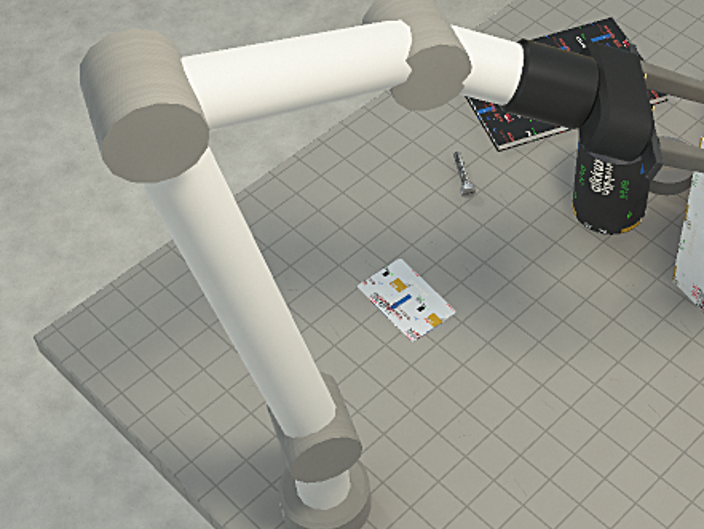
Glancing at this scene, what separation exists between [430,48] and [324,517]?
1.377 ft

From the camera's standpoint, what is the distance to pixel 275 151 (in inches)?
99.78

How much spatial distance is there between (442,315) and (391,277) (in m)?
0.07

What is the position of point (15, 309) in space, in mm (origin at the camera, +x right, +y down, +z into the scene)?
(-594, 78, 2332)

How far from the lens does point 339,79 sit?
780mm

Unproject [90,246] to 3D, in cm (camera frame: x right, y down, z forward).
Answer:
(-48.1, -3.4, 241.1)

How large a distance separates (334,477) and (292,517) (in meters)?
0.07

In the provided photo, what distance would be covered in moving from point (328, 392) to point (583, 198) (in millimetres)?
399

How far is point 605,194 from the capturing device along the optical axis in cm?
121.0

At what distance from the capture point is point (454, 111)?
1381 mm

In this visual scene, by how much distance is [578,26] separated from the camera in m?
1.44

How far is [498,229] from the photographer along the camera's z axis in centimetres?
127.3

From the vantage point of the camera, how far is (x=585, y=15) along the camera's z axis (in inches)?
57.71

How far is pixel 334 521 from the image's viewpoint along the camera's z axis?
1.05m
